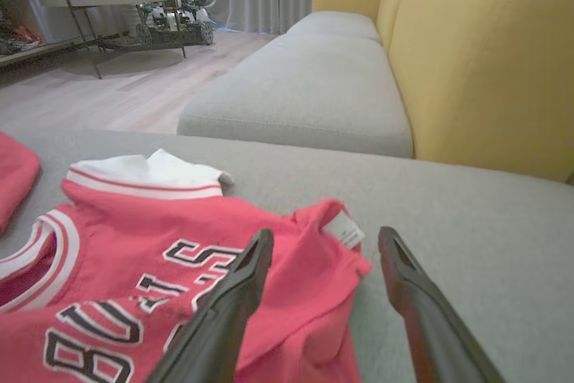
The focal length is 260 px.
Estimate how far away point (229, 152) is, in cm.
39.1
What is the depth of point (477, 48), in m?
0.420
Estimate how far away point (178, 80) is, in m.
1.707
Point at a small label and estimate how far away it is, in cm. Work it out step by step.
Pixel: (343, 230)
Endpoints: (331, 219), (359, 245)
Size in pixels = √((359 − 331)² + (245 − 219)²) = 38 px
Physical size ≈ 3.3 cm
Distance = focal length × physical size ÷ size in pixels = 260 × 3.3 ÷ 38 = 22.6 cm
